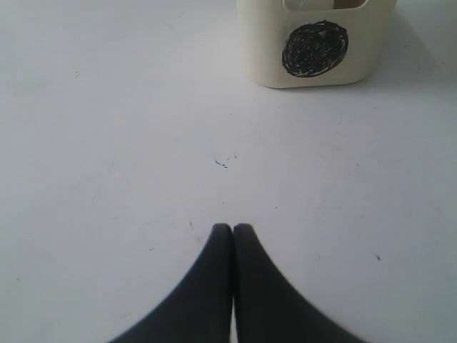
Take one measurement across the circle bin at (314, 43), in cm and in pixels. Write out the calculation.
Real size: about 14.3 cm
Edge pixels: (243, 43), (383, 43)
Apparent size = 383 - 243 = 140 px
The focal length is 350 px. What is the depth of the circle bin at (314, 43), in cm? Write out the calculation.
Depth = focal length * real size / apparent size = 350 * 14.3 / 140 = 35.8 cm
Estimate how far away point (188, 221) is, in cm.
27.6
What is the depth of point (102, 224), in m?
0.278
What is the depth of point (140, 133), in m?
0.361
